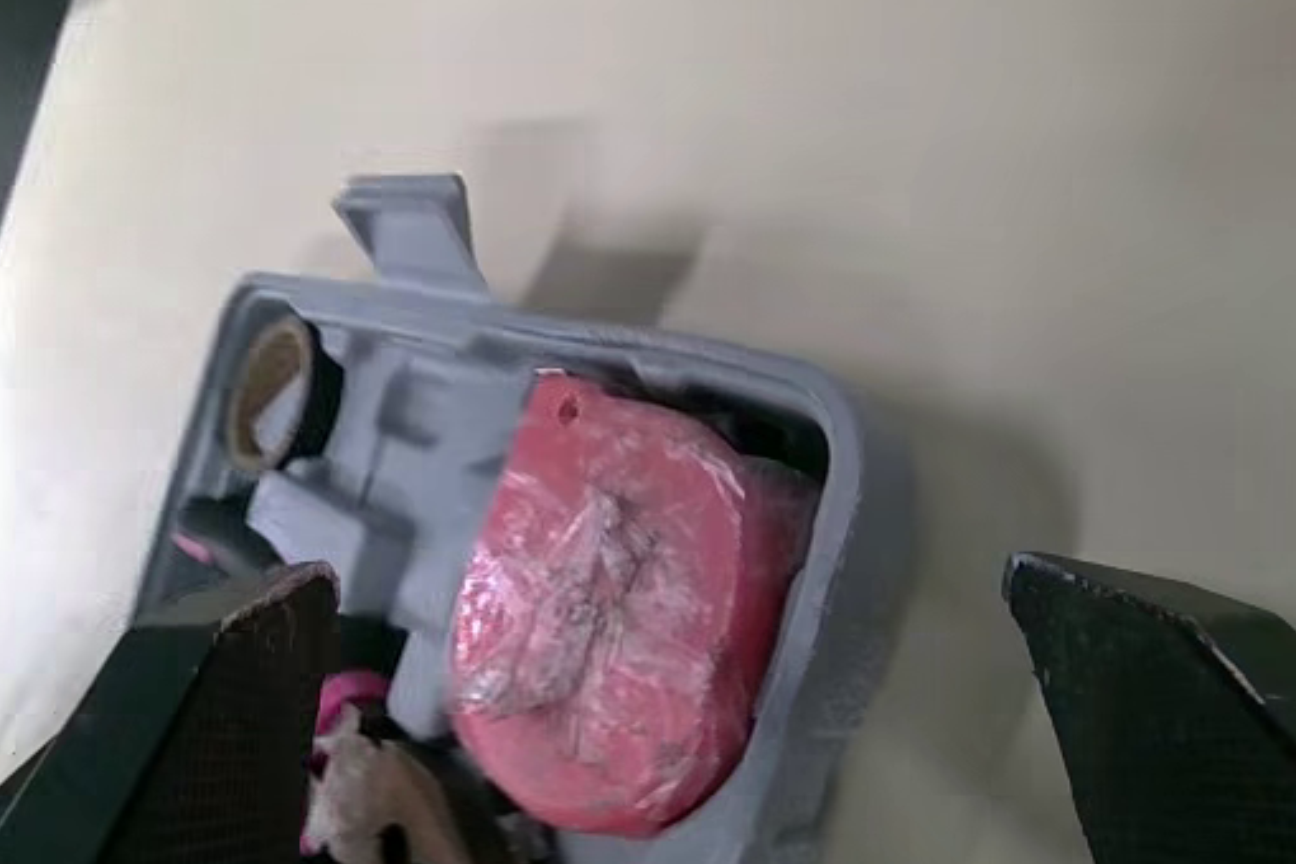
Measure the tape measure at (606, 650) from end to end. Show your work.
Actual size ≈ 5.7 cm
Opposite edges: (546, 822), (690, 417)
Size in the image = √((690 − 546)² + (822 − 417)²) = 430 px
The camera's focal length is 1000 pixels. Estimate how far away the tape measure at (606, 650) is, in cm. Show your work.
Depth = focal length × actual size / size in the image = 1000 × 5.7 / 430 = 13.3 cm
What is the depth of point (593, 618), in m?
0.134
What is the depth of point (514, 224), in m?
0.203
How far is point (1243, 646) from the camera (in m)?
0.070
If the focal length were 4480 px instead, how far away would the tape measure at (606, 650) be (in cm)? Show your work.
Depth = focal length × actual size / size in the image = 4480 × 5.7 / 430 = 59.4 cm
